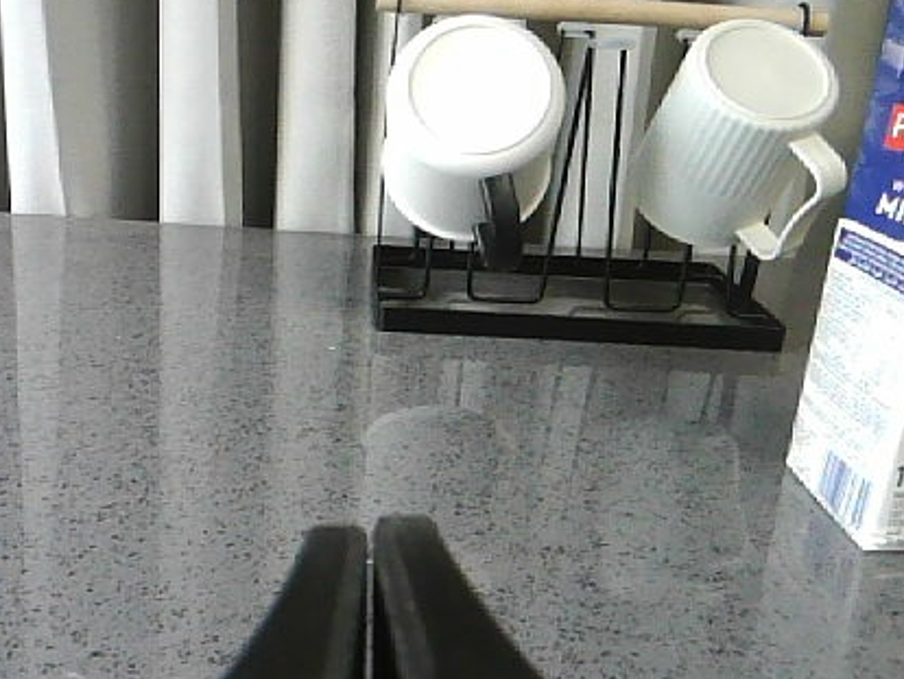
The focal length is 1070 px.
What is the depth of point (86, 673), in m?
0.306
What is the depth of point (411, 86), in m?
0.516
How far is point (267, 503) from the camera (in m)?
0.402
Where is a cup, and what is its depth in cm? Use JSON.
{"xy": [752, 92], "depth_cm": 52.8}
